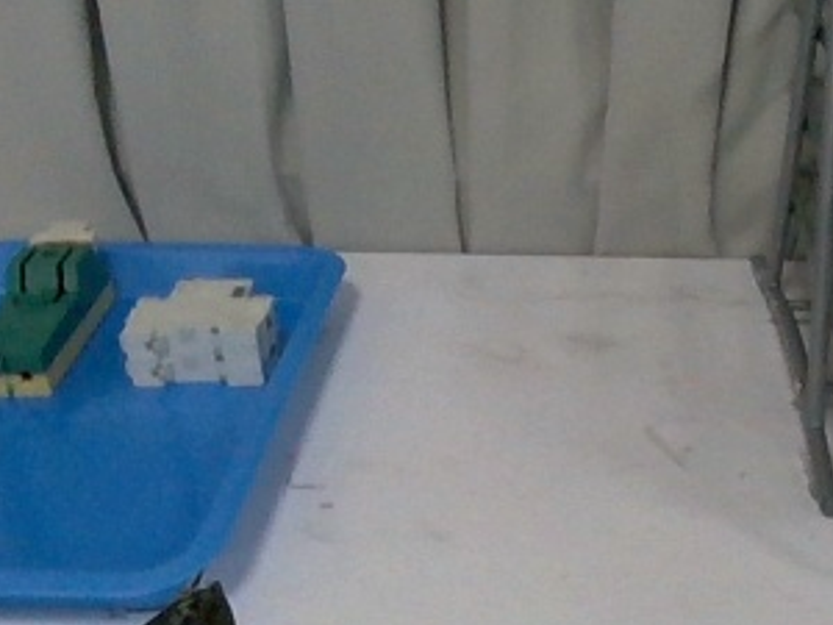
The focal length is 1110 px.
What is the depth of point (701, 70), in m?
0.661
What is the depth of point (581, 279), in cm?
73.5
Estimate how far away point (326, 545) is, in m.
0.503
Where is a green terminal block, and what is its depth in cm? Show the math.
Pixel: (56, 298)
Edges: (4, 297), (81, 346)
Apparent size = √((81 - 4)² + (346 - 297)²) = 91 px
True size ≈ 5.4 cm
Distance = focal length · true size / apparent size = 1110 · 5.4 / 91 = 65.9 cm
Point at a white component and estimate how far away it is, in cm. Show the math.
Pixel: (212, 331)
Edges: (123, 335), (273, 331)
Apparent size = √((273 - 123)² + (335 - 331)²) = 150 px
True size ≈ 8.0 cm
Distance = focal length · true size / apparent size = 1110 · 8.0 / 150 = 59.2 cm
